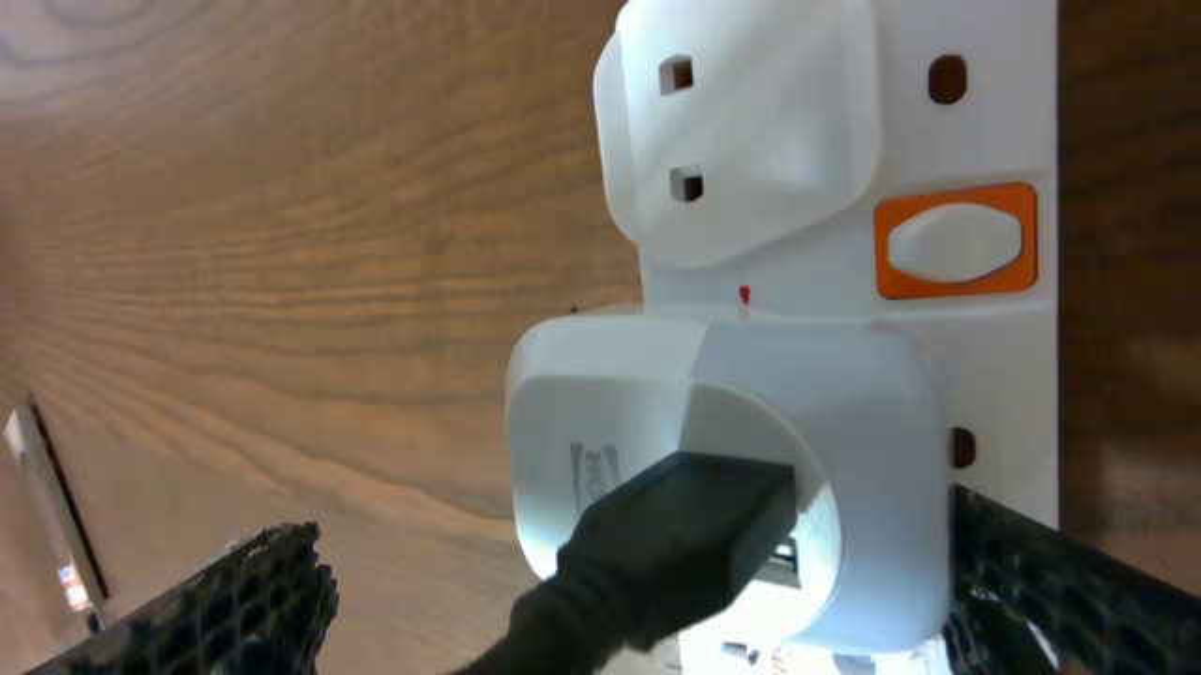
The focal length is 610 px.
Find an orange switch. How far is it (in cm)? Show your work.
Position in the image: (957, 240)
Edges: (953, 191), (960, 294)
Apparent size = sqrt((960 - 953)^2 + (294 - 191)^2) = 103 px
Real size: about 1.5 cm
Distance = focal length * real size / apparent size = 610 * 1.5 / 103 = 8.9 cm
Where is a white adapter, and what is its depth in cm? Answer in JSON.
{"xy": [886, 460], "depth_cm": 7.0}
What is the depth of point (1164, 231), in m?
0.093
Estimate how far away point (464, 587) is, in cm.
20.8
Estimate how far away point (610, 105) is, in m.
0.107
